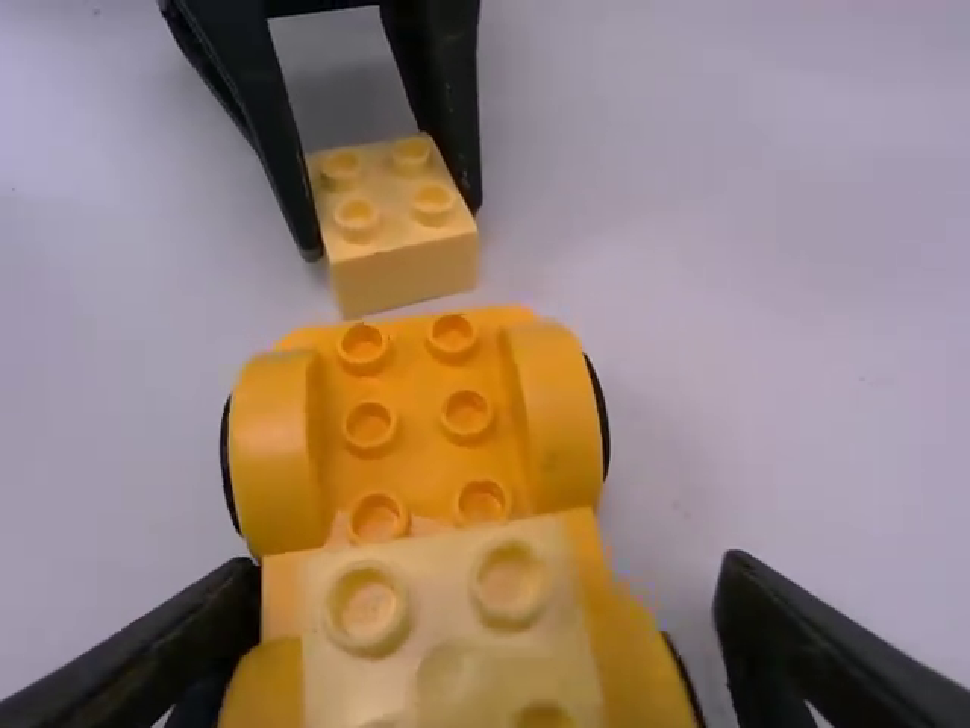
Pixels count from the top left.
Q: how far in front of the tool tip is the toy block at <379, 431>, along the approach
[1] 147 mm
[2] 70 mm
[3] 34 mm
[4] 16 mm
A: 4
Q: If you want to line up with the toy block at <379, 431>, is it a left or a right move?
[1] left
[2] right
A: 1
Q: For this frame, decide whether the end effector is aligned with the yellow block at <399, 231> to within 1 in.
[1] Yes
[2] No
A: 2
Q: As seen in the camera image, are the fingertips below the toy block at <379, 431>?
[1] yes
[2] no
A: 1
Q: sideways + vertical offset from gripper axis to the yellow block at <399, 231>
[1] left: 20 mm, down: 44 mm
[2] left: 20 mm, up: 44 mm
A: 2
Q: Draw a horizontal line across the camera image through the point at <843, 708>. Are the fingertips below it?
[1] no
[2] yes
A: 1
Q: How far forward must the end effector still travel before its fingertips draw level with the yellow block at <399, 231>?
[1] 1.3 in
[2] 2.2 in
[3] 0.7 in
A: 2
